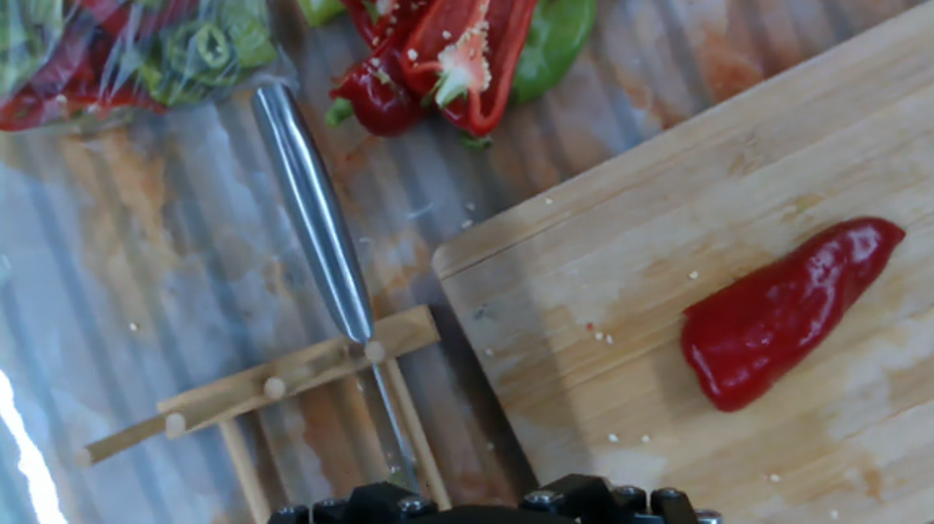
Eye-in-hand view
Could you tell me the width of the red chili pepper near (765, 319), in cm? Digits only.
4.4
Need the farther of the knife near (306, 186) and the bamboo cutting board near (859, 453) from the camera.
bamboo cutting board
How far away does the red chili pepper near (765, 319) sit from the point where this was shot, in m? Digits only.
0.358
